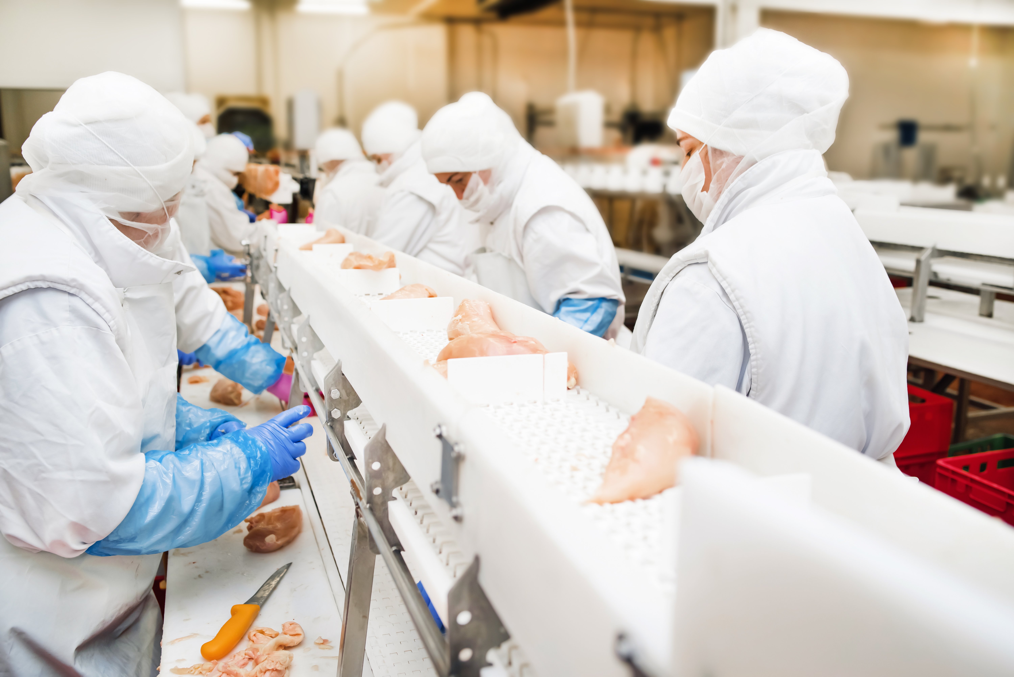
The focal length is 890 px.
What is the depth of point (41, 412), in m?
1.249
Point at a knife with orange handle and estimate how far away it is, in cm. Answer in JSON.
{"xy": [240, 619], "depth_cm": 141.0}
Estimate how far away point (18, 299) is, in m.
1.254
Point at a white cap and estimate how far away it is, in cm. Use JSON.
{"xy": [763, 97], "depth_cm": 132.3}
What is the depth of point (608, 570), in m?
0.734
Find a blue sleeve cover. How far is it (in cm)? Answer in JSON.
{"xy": [192, 495], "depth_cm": 140.6}
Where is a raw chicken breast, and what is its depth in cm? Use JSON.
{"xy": [647, 454], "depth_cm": 91.8}
